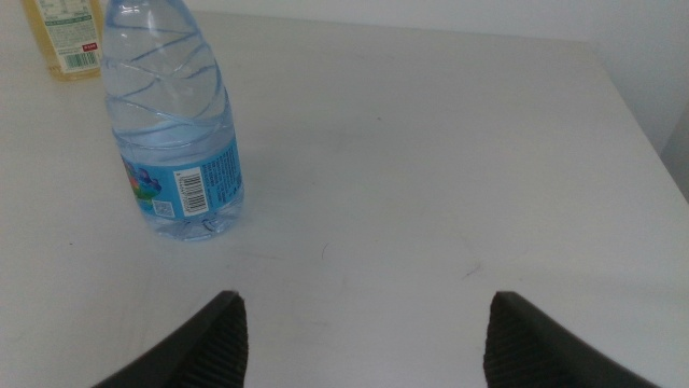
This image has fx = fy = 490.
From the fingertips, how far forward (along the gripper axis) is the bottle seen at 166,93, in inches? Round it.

5in

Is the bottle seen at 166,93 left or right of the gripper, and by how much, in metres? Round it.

0.09m left

